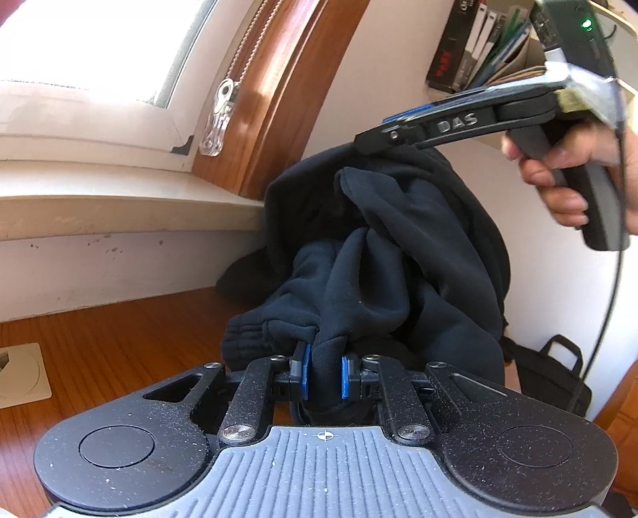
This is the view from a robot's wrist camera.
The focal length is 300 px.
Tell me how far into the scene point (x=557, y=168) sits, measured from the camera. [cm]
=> 14.7
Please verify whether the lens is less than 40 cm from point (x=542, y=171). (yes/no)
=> yes
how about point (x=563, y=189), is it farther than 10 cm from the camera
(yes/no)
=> yes
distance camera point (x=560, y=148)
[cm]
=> 13.3
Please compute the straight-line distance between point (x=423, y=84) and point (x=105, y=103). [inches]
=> 24.3
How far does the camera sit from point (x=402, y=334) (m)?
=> 0.151
